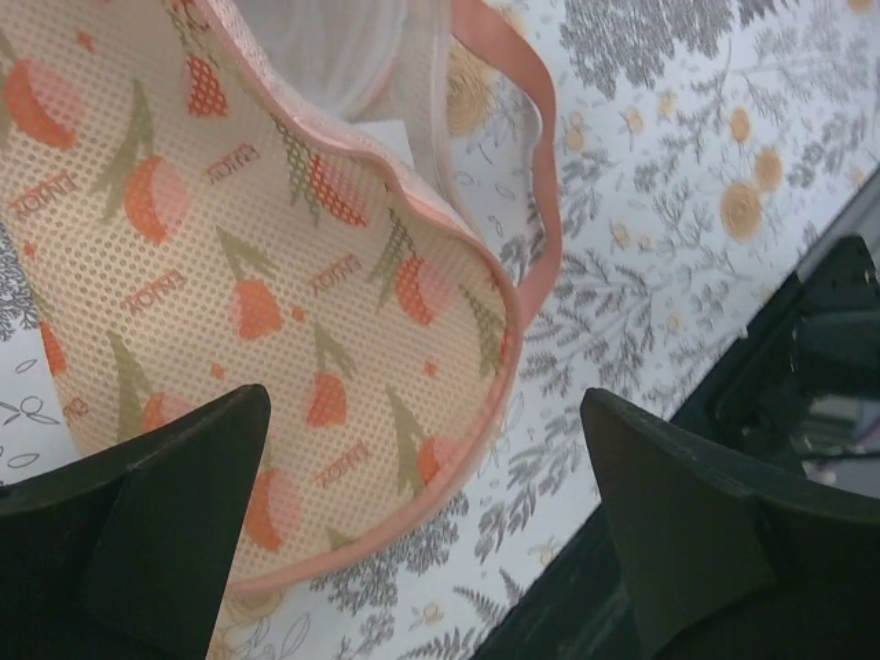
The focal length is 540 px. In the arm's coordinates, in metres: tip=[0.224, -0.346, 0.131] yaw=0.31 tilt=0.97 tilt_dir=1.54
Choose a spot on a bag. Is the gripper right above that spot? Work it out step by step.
Bag: pixel (175, 299)
Where the gripper would land: (337, 380)
Offset right in the picture ≈ -0.062 m
Offset up in the picture ≈ 0.032 m
Picture right, in the arm's axes = (cos(yaw), sin(yaw)) = (cos(0.31), sin(0.31)) = (0.952, 0.305)
Picture up, in the arm's axes = (-sin(yaw), cos(yaw)) = (-0.305, 0.952)
Move = offset right × picture right + offset up × picture up = -0.062 × (0.952, 0.305) + 0.032 × (-0.305, 0.952) = (-0.069, 0.012) m
New position = tip + move = (0.224, -0.346) + (-0.069, 0.012) = (0.155, -0.334) m
Length of the move = √((-0.069)² + 0.012²) = 0.070 m
Lined up (within 0.02 m)? 0.070 ≥ 0.02, so no
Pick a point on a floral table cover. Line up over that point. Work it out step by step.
Floral table cover: pixel (719, 120)
Where the gripper would land: (337, 380)
Offset right in the picture ≈ 0.255 m
Offset up in the picture ≈ 0.159 m
Picture right, in the arm's axes = (cos(yaw), sin(yaw)) = (cos(0.31), sin(0.31)) = (0.952, 0.305)
Picture up, in the arm's axes = (-sin(yaw), cos(yaw)) = (-0.305, 0.952)
Move = offset right × picture right + offset up × picture up = 0.255 × (0.952, 0.305) + 0.159 × (-0.305, 0.952) = (0.194, 0.229) m
New position = tip + move = (0.224, -0.346) + (0.194, 0.229) = (0.418, -0.117) m
Length of the move = √(0.194² + 0.229²) = 0.300 m
Lined up before the move (within 0.02 m)? 0.300 ≥ 0.02, so no
